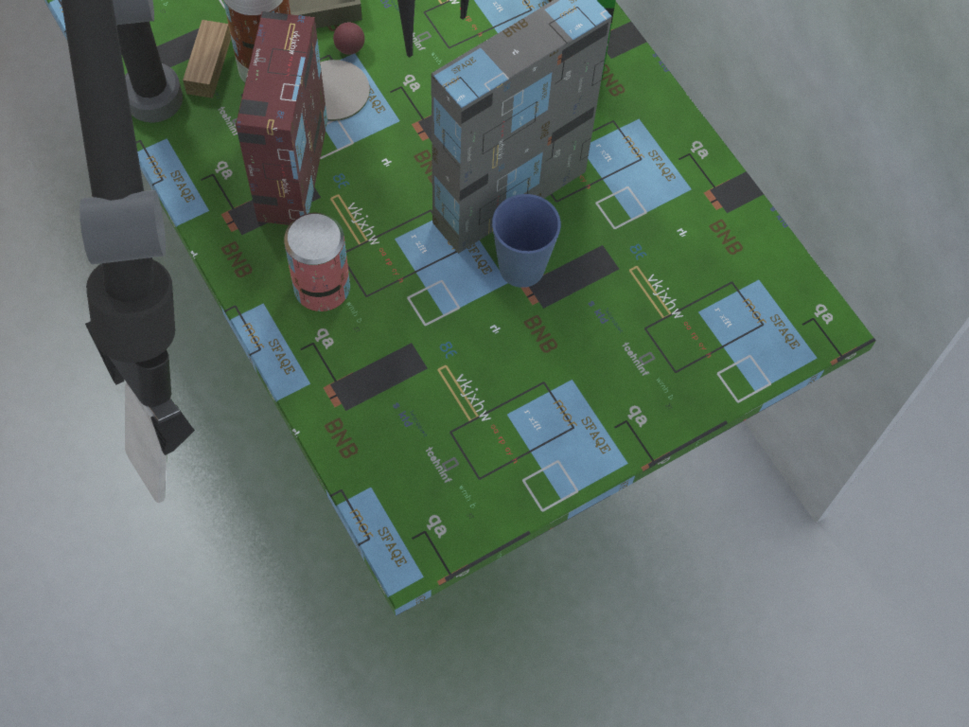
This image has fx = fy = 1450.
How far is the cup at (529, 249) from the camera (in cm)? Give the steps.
Real span ≈ 10.5 cm
Edge pixels: (521, 194), (535, 282)
Span in pixels = √((535 − 521)² + (282 − 194)²) = 89 px
Depth = focal length × real span / span in pixels = 1450 × 10.5 / 89 = 171.1 cm
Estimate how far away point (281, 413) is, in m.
1.650
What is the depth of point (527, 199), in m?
1.649
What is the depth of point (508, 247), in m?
1.616
